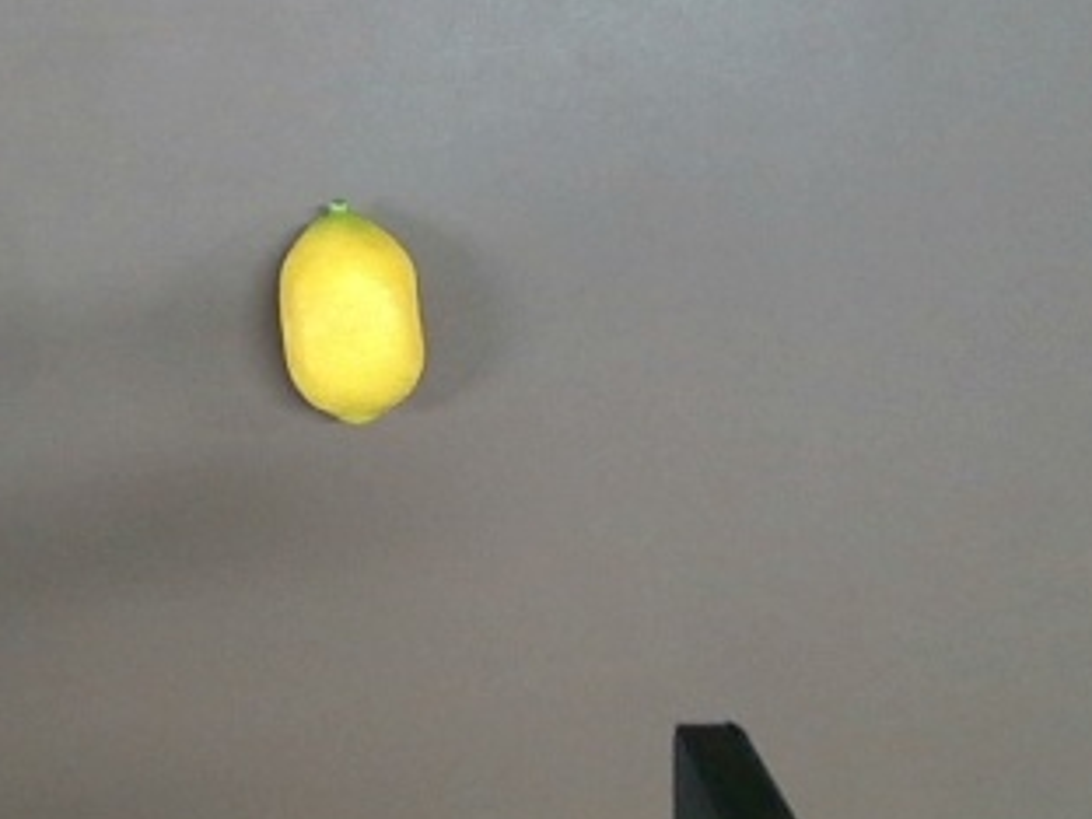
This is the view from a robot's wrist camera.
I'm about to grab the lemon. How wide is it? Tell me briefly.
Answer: To grasp the lemon, the gripper must open about 60 millimeters.
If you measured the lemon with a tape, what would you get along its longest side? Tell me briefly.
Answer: Lengthwise, the lemon comes in at around 91 millimeters.
